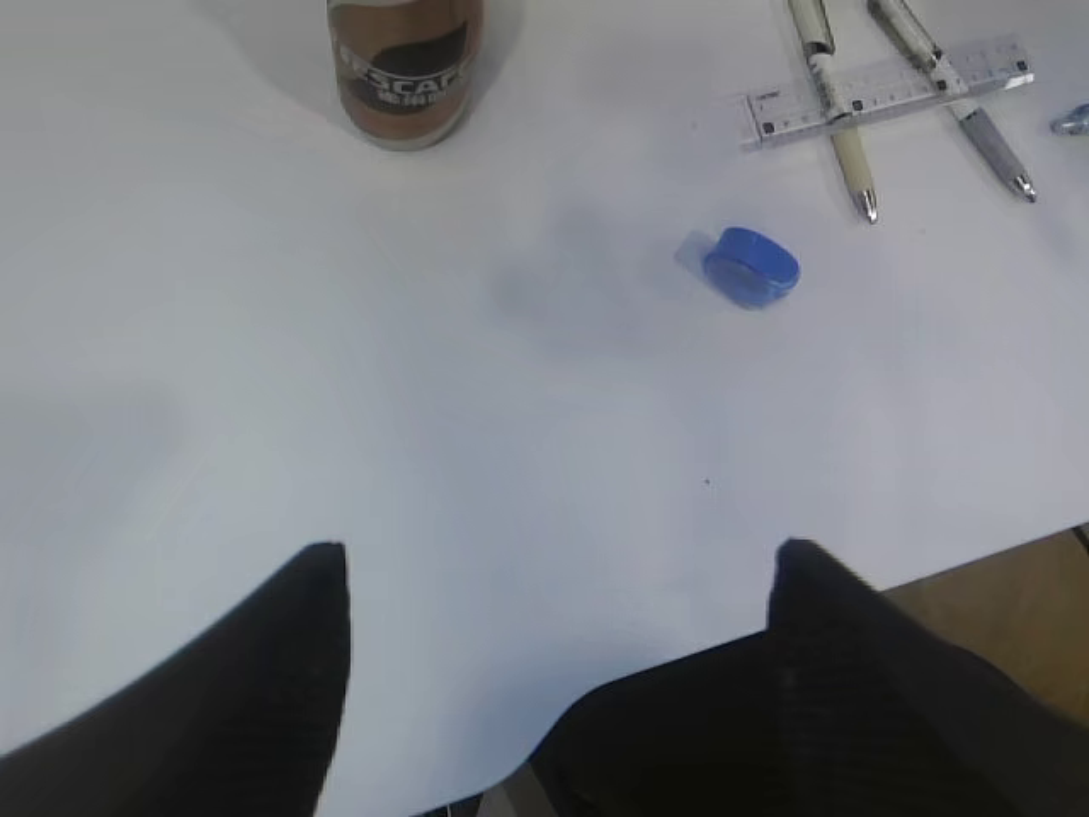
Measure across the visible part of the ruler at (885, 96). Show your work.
True span ≈ 3.0 cm
Opposite edges: (877, 63), (890, 118)
Span in pixels = √((890 − 877)² + (118 − 63)²) = 57 px
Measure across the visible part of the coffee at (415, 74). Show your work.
True span ≈ 5.3 cm
Opposite edges: (337, 74), (470, 74)
Span in pixels = 470 − 337 = 133 px
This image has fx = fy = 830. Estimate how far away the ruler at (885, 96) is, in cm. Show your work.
Distance = focal length × true span ÷ span in pixels = 830 × 3.0 ÷ 57 = 43.7 cm
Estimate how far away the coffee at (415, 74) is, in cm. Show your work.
Distance = focal length × true span ÷ span in pixels = 830 × 5.3 ÷ 133 = 33.1 cm
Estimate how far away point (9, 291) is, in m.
0.342
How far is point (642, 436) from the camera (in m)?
0.380
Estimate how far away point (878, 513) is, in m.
0.394
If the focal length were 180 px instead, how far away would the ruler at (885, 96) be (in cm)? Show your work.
Distance = focal length × true span ÷ span in pixels = 180 × 3.0 ÷ 57 = 9.5 cm
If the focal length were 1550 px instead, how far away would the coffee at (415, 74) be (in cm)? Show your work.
Distance = focal length × true span ÷ span in pixels = 1550 × 5.3 ÷ 133 = 61.8 cm
